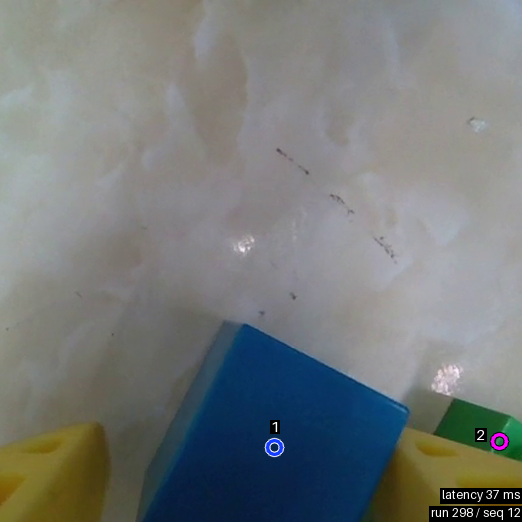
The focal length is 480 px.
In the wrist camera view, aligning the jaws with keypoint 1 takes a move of 0.5 cm right and 1.5 cm up.
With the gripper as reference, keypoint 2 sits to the right.
